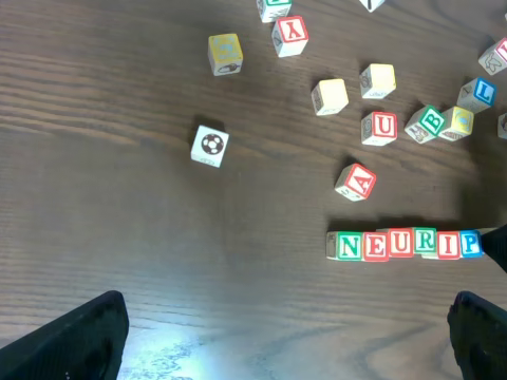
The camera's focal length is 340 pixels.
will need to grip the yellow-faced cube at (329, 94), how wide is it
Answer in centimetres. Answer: roughly 3.7 cm
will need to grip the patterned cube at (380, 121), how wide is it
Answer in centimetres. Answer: roughly 3.9 cm
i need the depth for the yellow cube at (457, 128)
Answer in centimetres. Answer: It's about 41.3 cm away.
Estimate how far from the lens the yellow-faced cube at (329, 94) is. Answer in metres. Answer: 0.375 m or so.
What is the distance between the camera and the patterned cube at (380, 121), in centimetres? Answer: It's about 38.8 cm away.
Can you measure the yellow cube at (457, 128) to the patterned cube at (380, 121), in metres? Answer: I get 0.104 m.
